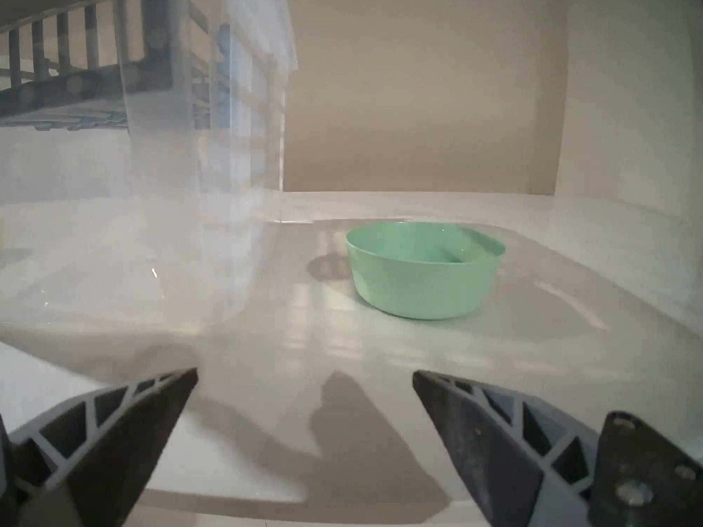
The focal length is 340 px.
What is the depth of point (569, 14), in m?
0.889
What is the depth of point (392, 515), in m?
0.109
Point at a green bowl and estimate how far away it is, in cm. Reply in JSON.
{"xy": [413, 269], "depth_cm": 20.9}
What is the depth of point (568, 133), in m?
1.021
